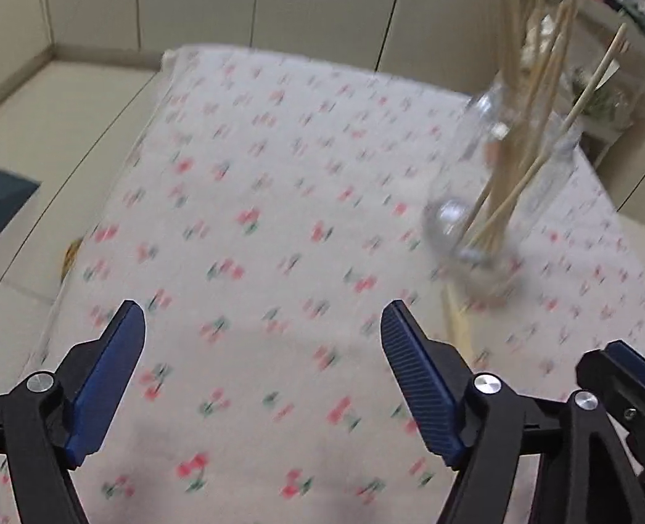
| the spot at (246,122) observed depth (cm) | 29.5 |
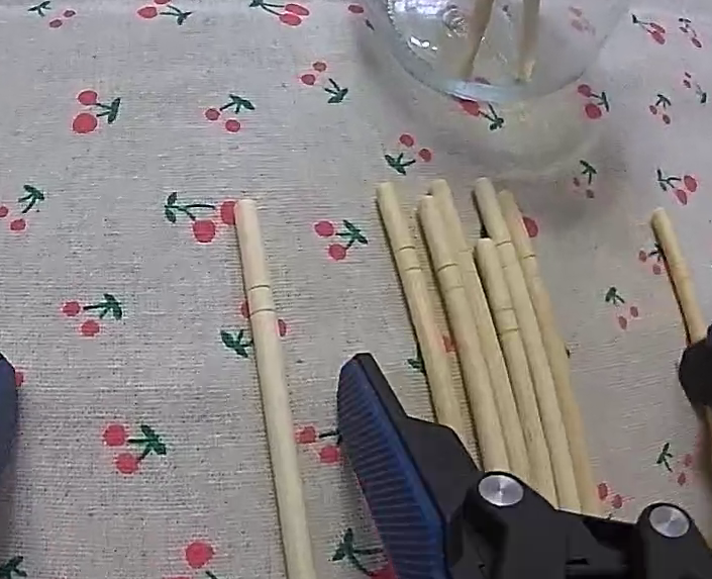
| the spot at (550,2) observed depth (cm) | 15.5 |
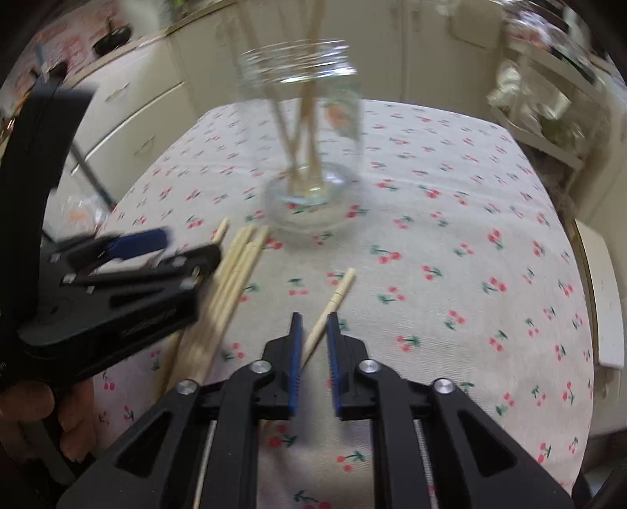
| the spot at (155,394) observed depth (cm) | 11.0 |
